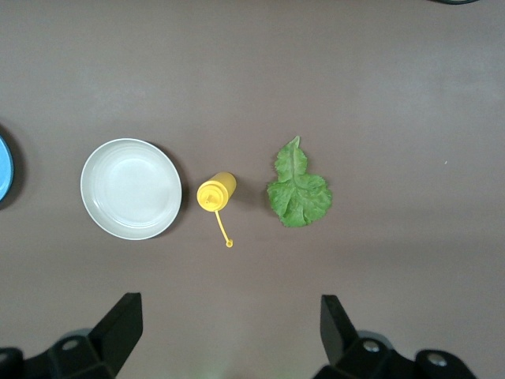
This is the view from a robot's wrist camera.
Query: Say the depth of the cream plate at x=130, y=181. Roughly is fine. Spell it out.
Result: Twenty-four inches.
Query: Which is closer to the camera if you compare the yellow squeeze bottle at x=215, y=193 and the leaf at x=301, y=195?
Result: The yellow squeeze bottle.
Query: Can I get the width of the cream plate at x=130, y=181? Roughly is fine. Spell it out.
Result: Eight inches.
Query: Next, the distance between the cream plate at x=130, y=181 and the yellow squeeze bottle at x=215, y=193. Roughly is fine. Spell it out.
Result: Ten inches.
